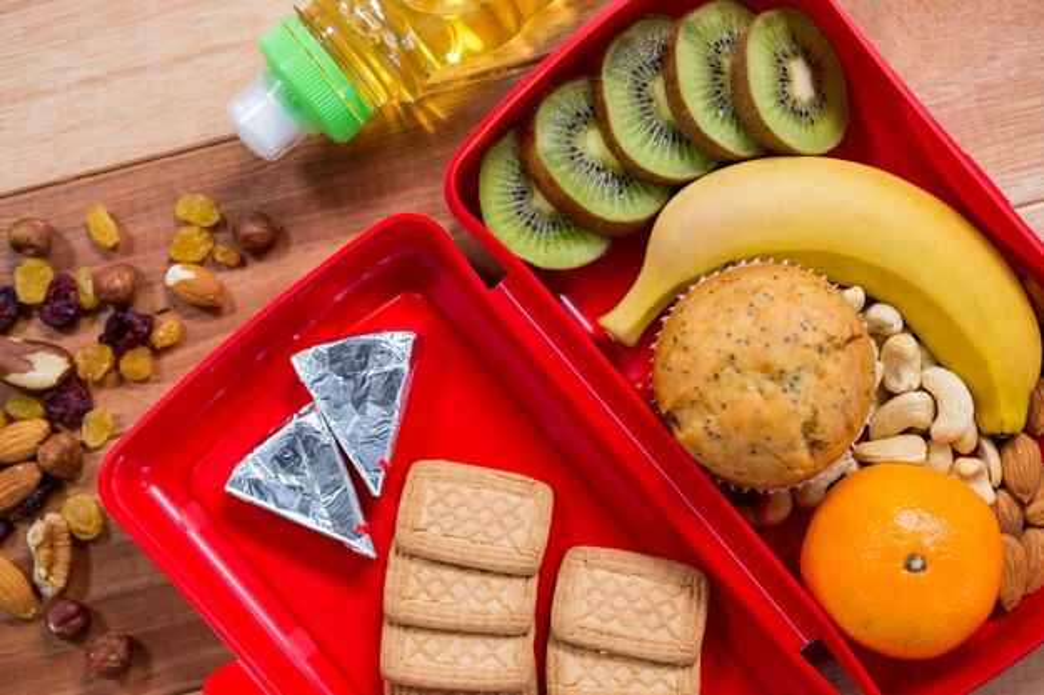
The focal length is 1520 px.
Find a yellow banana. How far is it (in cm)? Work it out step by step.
Position in the image: (853, 254)
Edge pixels: (669, 204), (1036, 324)
Size in pixels = sqrt((1036 - 669)^2 + (324 - 204)^2) = 386 px
Real size: about 12.1 cm
Depth = focal length * real size / size in pixels = 1520 * 12.1 / 386 = 47.6 cm
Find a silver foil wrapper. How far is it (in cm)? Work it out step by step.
Position in the image: (362, 395)
Edge pixels: (354, 337), (376, 495)
Size in pixels = sqrt((376 - 354)^2 + (495 - 337)^2) = 160 px
Real size: about 5.3 cm
Depth = focal length * real size / size in pixels = 1520 * 5.3 / 160 = 50.4 cm
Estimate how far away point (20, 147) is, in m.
0.52
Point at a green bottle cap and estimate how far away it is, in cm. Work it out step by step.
Position in the image: (314, 80)
Edge pixels: (272, 27), (356, 132)
Size in pixels = sqrt((356 - 272)^2 + (132 - 27)^2) = 134 px
Real size: about 4.2 cm
Depth = focal length * real size / size in pixels = 1520 * 4.2 / 134 = 47.6 cm
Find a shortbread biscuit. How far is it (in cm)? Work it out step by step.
Position in the image: (629, 605)
Edge pixels: (556, 589), (704, 622)
Size in pixels = sqrt((704 - 556)^2 + (622 - 589)^2) = 152 px
Real size: about 4.9 cm
Depth = focal length * real size / size in pixels = 1520 * 4.9 / 152 = 49.0 cm
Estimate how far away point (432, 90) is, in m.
0.52
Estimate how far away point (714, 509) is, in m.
0.48
